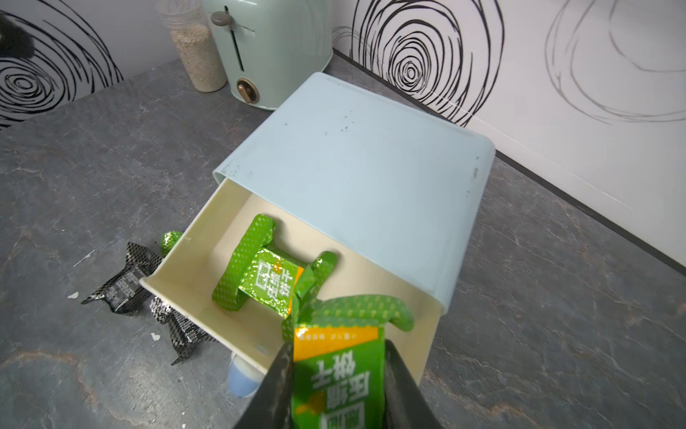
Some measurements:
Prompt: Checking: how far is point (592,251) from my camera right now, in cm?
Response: 32.0

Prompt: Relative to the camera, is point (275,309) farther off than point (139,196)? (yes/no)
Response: no

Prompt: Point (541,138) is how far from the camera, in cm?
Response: 38.5

